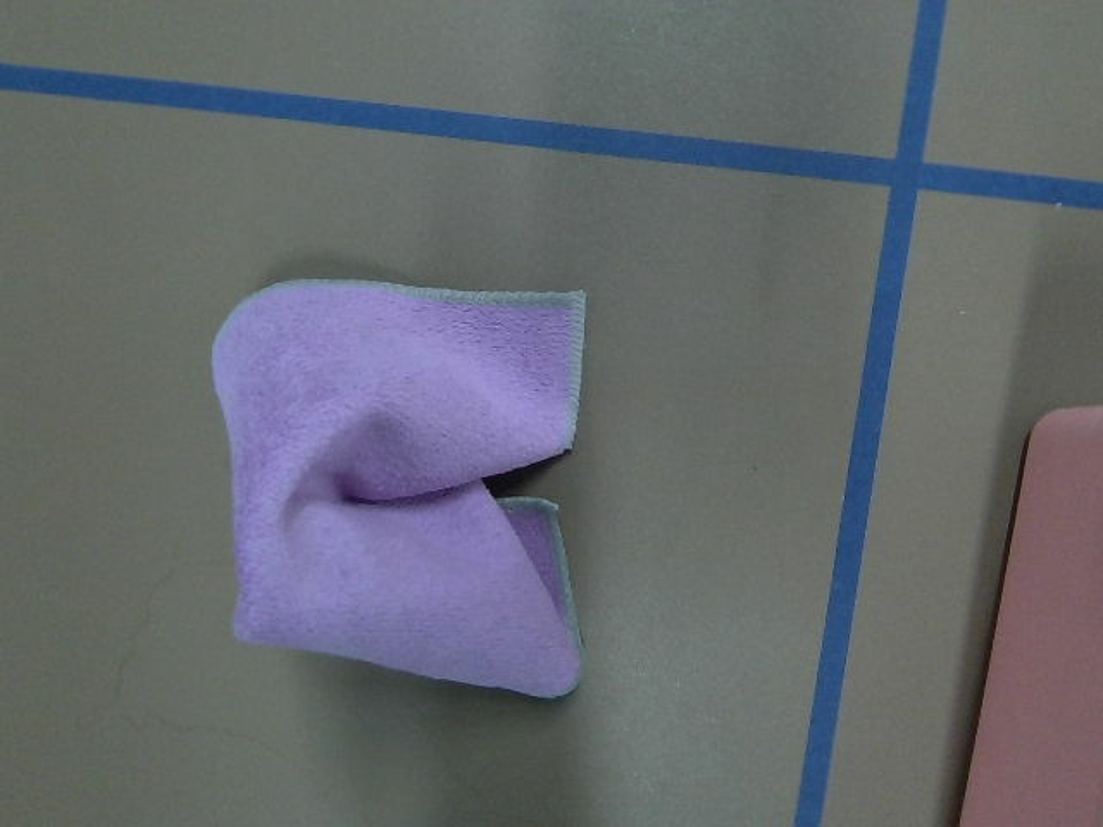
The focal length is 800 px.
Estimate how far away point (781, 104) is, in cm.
30.4
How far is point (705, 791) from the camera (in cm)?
31.9
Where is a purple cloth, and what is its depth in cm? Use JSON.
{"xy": [373, 397], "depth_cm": 24.4}
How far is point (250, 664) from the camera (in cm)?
33.1
